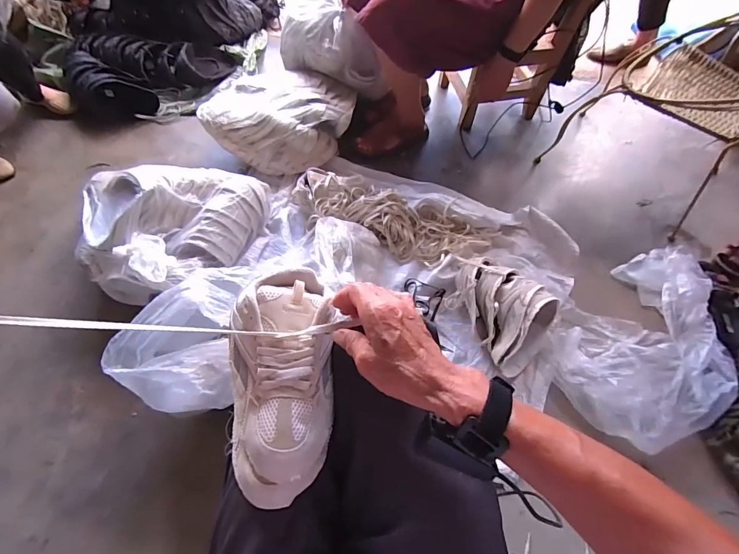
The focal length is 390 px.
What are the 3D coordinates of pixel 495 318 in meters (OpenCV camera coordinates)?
(0.293, 0.094, 0.933)

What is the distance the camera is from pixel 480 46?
103.0cm

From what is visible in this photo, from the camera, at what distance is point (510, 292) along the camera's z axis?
0.91 m

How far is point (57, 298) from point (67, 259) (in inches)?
4.27

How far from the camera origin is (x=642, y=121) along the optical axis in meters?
1.45

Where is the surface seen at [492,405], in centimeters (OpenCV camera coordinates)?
(9.7, 10.2, 32.3)

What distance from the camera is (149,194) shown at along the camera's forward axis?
0.89 m

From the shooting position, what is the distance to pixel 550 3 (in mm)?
883

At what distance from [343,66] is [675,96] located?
0.92m

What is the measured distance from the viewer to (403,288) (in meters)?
1.04

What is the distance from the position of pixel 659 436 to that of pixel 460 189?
803 mm

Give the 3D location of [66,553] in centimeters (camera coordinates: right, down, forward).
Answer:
(-59.3, 53.7, 75.6)

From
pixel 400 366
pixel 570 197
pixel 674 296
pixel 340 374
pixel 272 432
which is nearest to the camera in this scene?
pixel 400 366

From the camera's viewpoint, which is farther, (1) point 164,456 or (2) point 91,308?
(2) point 91,308

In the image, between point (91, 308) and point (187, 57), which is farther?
point (187, 57)

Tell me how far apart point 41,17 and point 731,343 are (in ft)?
8.39

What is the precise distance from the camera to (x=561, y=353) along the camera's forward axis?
96.9 cm

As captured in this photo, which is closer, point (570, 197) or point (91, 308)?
point (91, 308)

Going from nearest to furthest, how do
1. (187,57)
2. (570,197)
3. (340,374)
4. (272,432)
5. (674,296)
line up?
(272,432)
(340,374)
(674,296)
(570,197)
(187,57)

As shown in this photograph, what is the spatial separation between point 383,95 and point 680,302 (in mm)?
1007

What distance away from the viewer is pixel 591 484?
0.964ft

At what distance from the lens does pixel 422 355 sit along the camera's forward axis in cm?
34.2

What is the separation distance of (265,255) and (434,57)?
72.8cm
